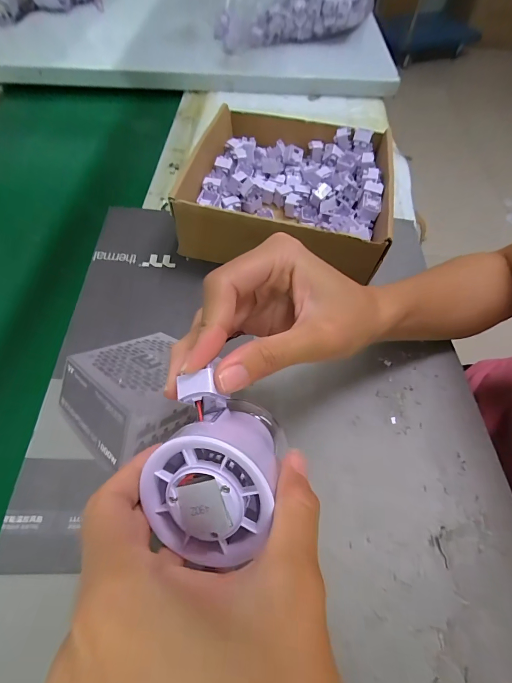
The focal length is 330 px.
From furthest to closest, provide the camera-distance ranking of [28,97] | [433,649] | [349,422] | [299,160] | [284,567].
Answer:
[28,97], [299,160], [349,422], [433,649], [284,567]

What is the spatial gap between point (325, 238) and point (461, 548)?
0.839 ft

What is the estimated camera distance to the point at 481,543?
0.762 feet

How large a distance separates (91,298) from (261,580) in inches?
11.71

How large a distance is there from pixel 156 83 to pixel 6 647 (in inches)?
27.21

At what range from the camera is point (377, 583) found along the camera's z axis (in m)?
0.218

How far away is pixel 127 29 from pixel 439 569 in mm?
953

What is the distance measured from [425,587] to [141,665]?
21.0cm

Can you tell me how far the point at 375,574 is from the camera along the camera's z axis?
0.221m

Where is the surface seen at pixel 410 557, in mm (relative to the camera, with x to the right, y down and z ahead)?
(104, 146, 226)

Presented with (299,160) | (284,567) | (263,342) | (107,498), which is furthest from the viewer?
(299,160)

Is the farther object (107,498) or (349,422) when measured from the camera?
(349,422)

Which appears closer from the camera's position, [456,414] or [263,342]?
[263,342]

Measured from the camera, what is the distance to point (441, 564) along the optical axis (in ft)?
0.731

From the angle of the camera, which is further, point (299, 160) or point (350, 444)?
point (299, 160)

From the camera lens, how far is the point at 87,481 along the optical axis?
24.3cm

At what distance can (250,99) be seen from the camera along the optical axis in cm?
57.3

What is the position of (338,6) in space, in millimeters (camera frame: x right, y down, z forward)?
(142, -580, 580)

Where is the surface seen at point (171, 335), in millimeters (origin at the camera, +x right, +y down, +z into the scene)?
(-77, -5, 307)

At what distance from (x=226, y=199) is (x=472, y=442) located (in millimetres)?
342

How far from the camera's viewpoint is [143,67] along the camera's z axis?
68.1 centimetres

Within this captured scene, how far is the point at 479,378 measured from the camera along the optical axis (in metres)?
0.451

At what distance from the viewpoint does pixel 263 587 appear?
10.0 centimetres
